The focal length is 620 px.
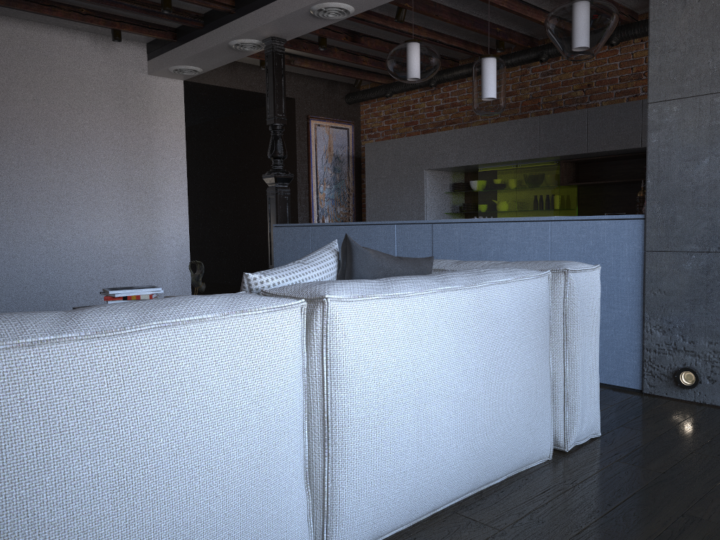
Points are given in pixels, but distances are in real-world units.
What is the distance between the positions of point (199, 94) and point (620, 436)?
647 centimetres

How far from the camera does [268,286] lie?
1661mm

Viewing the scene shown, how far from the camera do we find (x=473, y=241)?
141 inches

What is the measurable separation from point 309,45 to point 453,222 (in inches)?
139

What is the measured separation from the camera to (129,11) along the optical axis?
513 cm

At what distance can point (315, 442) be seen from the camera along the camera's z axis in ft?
4.80

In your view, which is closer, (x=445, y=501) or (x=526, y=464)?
(x=445, y=501)

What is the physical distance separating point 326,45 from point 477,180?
2.33 m

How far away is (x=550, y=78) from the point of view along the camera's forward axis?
6432 millimetres

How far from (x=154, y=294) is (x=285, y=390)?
2177mm

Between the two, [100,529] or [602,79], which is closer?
[100,529]

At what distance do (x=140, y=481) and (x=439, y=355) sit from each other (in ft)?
2.75

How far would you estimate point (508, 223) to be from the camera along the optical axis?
11.2 feet

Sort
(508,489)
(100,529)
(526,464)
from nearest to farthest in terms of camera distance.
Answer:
(100,529)
(508,489)
(526,464)

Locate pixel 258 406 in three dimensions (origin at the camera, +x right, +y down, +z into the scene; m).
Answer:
(-0.21, 0.27, 1.28)

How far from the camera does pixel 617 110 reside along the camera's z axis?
524 centimetres

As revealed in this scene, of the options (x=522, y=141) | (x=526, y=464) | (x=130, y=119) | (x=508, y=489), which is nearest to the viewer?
(x=508, y=489)

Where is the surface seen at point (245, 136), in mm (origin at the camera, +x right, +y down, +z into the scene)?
(-1575, -1903, 8597)

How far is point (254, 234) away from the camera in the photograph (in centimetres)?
859

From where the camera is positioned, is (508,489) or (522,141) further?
(522,141)

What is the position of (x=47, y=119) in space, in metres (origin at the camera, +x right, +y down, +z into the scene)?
(-2.91, -1.44, 5.81)

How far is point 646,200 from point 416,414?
6.12 ft

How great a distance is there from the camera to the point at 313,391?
145 cm
